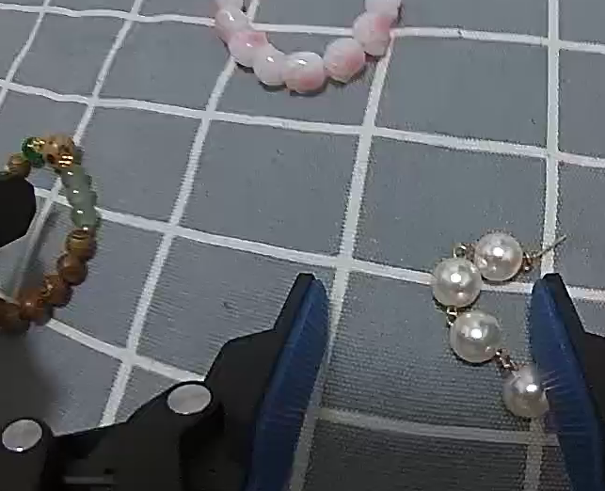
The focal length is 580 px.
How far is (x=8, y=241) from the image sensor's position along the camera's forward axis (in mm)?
149

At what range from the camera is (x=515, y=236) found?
0.13 metres

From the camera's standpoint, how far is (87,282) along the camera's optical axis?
0.15m

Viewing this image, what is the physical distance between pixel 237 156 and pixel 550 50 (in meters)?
0.10

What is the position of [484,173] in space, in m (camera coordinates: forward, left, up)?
(0.140, -0.046, 0.018)

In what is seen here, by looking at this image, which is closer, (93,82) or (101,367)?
(101,367)

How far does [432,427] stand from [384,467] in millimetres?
14

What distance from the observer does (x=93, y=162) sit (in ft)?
0.57

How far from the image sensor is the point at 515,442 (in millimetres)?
114

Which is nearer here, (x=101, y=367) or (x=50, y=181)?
(x=101, y=367)

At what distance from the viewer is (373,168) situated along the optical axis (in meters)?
0.15

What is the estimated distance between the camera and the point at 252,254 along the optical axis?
147 mm

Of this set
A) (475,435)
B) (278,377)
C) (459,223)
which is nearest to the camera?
(278,377)

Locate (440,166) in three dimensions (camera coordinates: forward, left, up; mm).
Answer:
(144, -35, 20)

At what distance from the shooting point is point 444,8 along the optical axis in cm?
16.1

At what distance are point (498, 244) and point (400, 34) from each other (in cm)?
7.2

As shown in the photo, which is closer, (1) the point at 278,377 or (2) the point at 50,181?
(1) the point at 278,377

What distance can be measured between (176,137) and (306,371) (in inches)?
3.61

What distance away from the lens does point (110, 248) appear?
15.9 cm

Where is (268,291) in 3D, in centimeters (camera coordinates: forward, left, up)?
(14.2, 0.8, -1.1)

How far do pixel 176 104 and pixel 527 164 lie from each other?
105 millimetres

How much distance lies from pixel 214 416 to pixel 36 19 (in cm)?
19.7

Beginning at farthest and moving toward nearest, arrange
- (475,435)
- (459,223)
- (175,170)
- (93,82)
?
(93,82) → (175,170) → (459,223) → (475,435)
